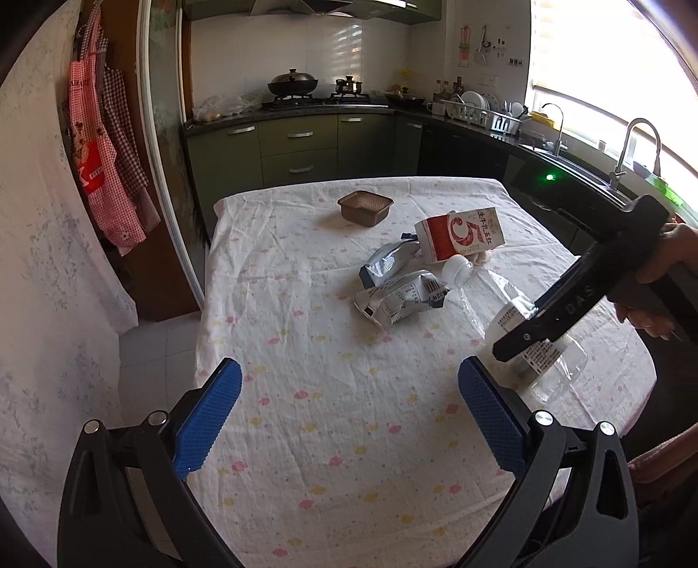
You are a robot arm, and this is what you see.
(1) Along the viewing direction, how far away is the brown tray? (Use absent if it's out of view.)
Solution: 39.9 centimeters
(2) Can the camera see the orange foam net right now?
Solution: no
(3) Distance of the tabletop at pixel (332, 420) from the lens? (Use absent if it's out of view.)
Solution: 18.2 centimeters
